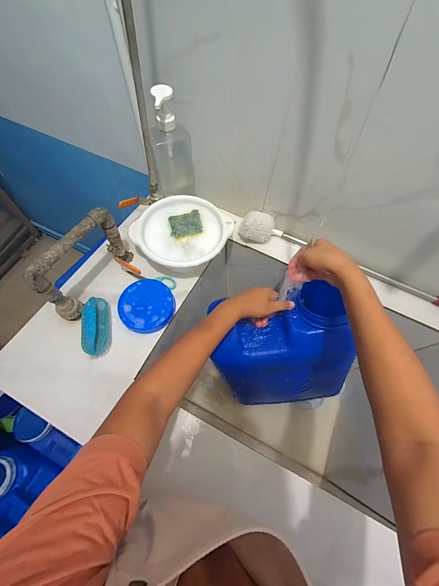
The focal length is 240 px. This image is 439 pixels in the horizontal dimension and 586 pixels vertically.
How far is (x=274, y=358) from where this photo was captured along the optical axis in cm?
50.3

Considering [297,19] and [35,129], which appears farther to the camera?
[35,129]

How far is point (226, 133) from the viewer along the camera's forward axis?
1.728ft

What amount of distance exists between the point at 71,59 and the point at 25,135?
2.125 feet

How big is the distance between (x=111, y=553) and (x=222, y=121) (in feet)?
2.150

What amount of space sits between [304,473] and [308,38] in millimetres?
1040

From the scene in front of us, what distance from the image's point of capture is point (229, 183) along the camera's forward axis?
2.003ft

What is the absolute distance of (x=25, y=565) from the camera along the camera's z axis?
0.153 meters

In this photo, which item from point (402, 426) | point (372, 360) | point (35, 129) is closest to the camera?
point (402, 426)

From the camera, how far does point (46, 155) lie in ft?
3.570

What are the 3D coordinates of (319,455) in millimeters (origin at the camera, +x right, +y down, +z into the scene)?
(332, 540, 807)

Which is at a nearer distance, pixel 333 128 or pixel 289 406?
pixel 333 128

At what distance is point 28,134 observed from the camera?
101.7 cm

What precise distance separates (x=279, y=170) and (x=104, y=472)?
0.574 m

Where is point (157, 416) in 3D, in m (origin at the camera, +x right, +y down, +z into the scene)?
(-0.077, 0.155, 0.304)

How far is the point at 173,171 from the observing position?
23.76 inches

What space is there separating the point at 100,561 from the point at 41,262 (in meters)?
0.387

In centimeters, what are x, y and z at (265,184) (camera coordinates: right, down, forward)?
(10.9, -25.6, 57.3)

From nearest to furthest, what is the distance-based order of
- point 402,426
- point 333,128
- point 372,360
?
point 402,426, point 372,360, point 333,128

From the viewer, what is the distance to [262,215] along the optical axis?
59.6 centimetres

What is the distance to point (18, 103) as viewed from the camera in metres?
0.884

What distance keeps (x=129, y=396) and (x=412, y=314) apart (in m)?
0.650

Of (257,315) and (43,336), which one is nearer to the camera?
(257,315)
